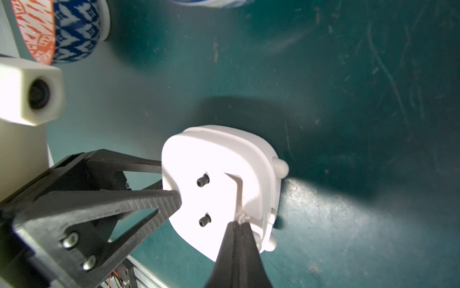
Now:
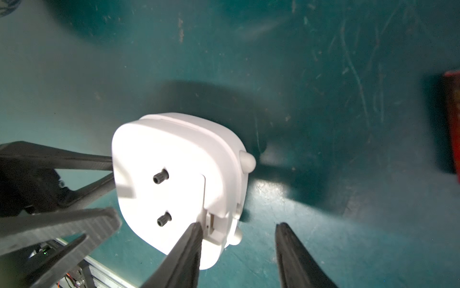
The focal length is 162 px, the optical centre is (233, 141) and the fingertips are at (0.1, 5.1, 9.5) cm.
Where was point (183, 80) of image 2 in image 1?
[217, 95]
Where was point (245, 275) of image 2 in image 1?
[280, 284]
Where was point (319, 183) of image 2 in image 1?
[355, 185]
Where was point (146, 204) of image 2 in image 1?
[190, 205]
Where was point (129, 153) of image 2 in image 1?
[176, 161]
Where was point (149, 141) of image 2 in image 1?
[193, 148]
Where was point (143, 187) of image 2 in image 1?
[187, 191]
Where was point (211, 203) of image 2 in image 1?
[247, 205]
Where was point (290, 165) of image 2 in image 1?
[323, 167]
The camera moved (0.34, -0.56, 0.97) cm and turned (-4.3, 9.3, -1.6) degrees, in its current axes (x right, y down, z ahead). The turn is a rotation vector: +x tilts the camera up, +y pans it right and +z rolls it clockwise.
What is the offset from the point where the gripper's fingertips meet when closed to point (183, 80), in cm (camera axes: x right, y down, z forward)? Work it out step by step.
Same point in image 1: (217, 95)
Lens distortion: small
With the camera's turn undone = (217, 95) rotated by (4.3, -9.3, 1.6) degrees = (191, 79)
Disparity in x = 191 - 183 = 8 px, too small to triangulate
Depth by eye ~ 12.4 cm
Right of the camera ~ -3.9 cm
Down from the camera ~ -4.3 cm
Offset = (right, down, depth) - fingertips = (-3.9, -4.3, 12.4) - (0.1, 5.1, 9.5) = (-4.0, -9.4, 2.9) cm
If I closed now, would that point be between the fingertips? no
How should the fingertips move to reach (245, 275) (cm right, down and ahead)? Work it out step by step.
Same point in image 1: (280, 284)
Lens distortion: small
With the camera's turn undone = (280, 284) rotated by (4.3, -9.3, 1.6) degrees = (247, 261)
Disparity in y = 261 - 275 = -14 px
Pixels from centre = 261 - 141 = 120 px
Depth = (focal length * move down - pixels from centre * move ahead) / disparity = (162 * (-0.56) - 120 * 0.97) / (-14) = (-90.72 - 116.4) / (-14) = -207.12 / (-14) = 14.8 cm
Right of the camera ~ 1.1 cm
Down from the camera ~ 11.5 cm
Offset = (right, down, depth) - fingertips = (1.1, 11.5, 14.8) - (0.1, 5.1, 9.5) = (1.0, 6.4, 5.3) cm
If I closed now, would that point be between the fingertips? no
